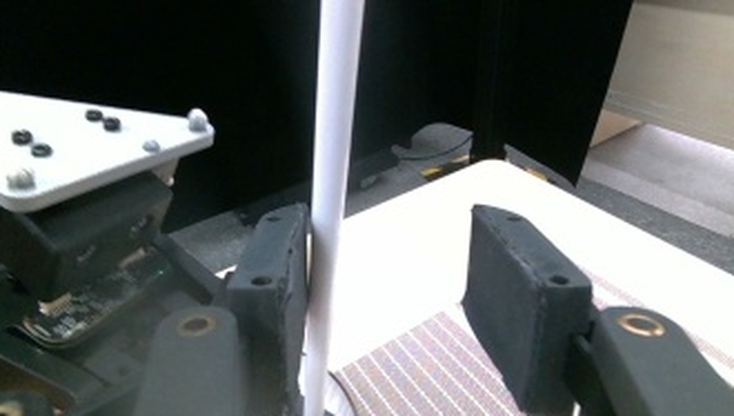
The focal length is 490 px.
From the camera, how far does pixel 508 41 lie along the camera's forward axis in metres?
1.461

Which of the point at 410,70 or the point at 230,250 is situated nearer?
the point at 230,250

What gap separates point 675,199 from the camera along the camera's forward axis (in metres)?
1.625

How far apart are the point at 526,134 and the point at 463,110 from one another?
29.2cm

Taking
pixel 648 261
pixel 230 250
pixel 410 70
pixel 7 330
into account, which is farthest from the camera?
pixel 410 70

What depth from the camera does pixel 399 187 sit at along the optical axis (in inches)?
66.47

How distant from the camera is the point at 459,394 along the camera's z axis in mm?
341

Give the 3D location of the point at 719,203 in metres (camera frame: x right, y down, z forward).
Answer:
(1.130, -0.014, 1.585)

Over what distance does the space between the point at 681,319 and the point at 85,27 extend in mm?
1126

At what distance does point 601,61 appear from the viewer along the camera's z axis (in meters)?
1.245

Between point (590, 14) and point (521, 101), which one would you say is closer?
point (590, 14)

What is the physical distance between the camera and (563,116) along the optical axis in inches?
55.22

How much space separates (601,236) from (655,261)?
0.050 m

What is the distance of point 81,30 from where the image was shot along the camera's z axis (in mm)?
981

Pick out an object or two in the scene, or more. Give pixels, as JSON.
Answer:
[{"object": "chopstick", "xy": [336, 170]}]

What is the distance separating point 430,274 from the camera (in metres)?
0.445

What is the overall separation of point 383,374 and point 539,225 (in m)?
0.235

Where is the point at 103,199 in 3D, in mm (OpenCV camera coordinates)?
(-74, -2, 132)
